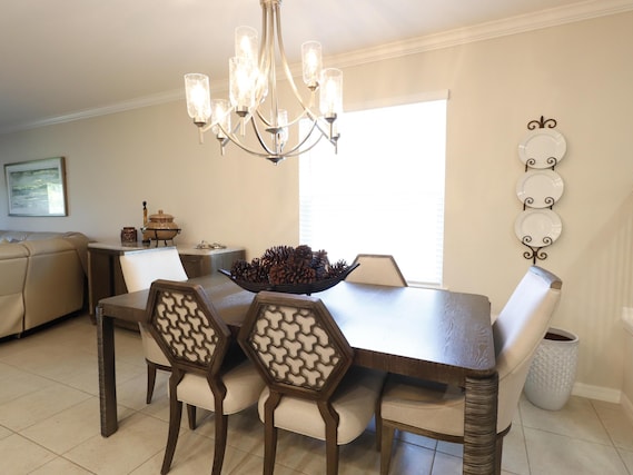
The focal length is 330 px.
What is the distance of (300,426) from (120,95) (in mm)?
4134

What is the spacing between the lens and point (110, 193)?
177 inches

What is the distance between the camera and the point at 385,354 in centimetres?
117

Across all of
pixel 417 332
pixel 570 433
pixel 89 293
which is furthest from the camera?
pixel 89 293

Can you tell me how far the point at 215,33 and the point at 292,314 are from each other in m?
2.31

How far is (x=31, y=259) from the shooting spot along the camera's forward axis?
336cm

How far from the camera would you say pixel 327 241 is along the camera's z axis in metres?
3.12

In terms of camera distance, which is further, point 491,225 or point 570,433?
point 491,225

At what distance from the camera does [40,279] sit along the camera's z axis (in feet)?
11.5

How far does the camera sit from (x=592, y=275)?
86.3 inches

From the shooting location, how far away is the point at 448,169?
8.43ft

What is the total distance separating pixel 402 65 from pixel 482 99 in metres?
0.69

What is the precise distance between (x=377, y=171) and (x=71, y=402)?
2794 mm

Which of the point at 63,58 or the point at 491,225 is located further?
the point at 63,58

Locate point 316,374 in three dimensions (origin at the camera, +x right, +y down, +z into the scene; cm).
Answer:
(0, 52, 127)

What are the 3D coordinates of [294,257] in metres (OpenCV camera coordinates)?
(-0.11, 0.10, 1.66)

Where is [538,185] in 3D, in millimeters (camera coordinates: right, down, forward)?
(1545, -363, 2262)

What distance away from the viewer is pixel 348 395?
1.43 meters

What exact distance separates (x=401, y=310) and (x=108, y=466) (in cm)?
166

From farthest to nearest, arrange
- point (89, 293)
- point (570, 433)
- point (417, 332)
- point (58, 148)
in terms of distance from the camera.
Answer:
point (58, 148), point (89, 293), point (570, 433), point (417, 332)

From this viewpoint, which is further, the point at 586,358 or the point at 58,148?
the point at 58,148

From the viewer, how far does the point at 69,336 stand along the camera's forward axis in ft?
11.5

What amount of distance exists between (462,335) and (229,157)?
2.94 metres
